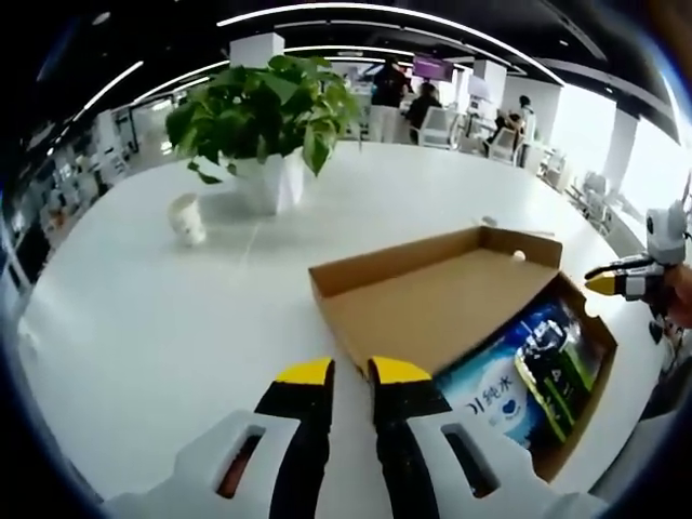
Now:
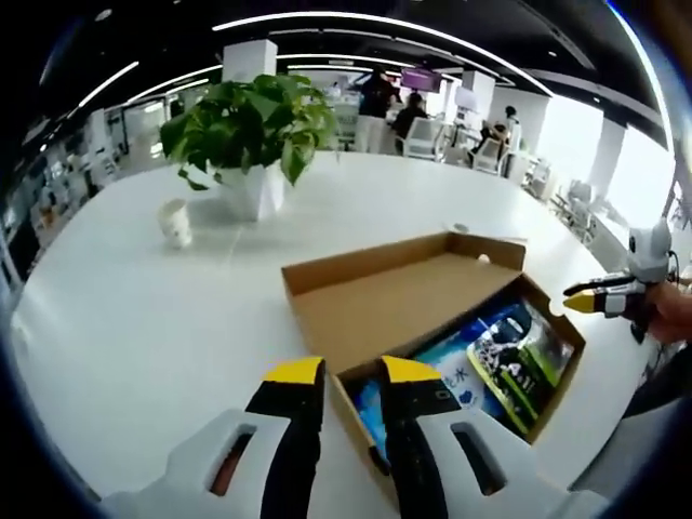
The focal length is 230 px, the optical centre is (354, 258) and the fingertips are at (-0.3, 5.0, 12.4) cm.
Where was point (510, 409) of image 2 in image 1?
[552, 417]
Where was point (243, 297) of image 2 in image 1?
[264, 299]
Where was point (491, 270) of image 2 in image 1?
[528, 268]
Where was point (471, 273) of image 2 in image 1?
[508, 271]
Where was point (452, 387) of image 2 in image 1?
[497, 397]
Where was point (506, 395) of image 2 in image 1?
[548, 403]
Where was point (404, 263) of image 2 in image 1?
[438, 260]
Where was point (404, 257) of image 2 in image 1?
[438, 254]
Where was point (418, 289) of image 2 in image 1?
[458, 289]
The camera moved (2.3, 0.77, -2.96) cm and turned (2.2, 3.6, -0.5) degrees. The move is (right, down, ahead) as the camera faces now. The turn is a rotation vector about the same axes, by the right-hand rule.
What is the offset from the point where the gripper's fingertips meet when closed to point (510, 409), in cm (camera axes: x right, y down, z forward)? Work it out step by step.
Same point in image 1: (552, 417)
Lens distortion: too large to triangulate
Depth ~ 14.1 cm
Right of the camera ~ 14.7 cm
Down from the camera ~ 14.1 cm
Offset = (right, down, depth) - fingertips = (14.7, 14.1, 14.1) - (-0.3, 5.0, 12.4) = (15.0, 9.1, 1.7) cm
Is that point where the fingertips would close? no
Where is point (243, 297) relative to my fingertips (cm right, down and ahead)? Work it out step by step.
Same point in image 1: (264, 299)
Lens distortion: too large to triangulate
Depth ~ 30.2 cm
Right of the camera ~ -16.0 cm
Down from the camera ~ 5.7 cm
Offset = (right, down, depth) - fingertips = (-16.0, 5.7, 30.2) - (-0.3, 5.0, 12.4) = (-15.7, 0.7, 17.8) cm
Is that point where the fingertips would close? no
